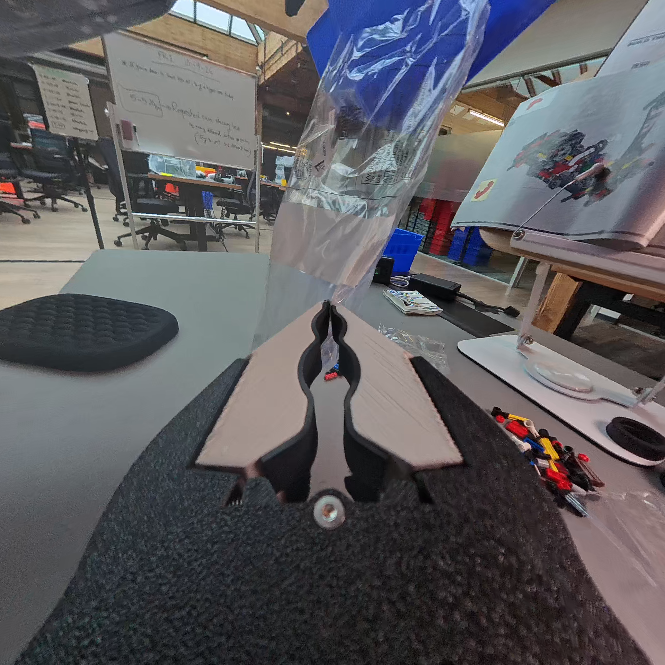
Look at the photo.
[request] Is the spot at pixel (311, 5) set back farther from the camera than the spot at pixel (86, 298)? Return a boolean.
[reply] True
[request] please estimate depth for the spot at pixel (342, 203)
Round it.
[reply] Around 15 cm
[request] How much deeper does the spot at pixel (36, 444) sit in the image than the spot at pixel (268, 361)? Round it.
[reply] Around 10 cm
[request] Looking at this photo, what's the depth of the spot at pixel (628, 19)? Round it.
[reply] Around 257 cm
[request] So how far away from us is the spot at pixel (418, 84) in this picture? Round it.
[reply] Around 15 cm
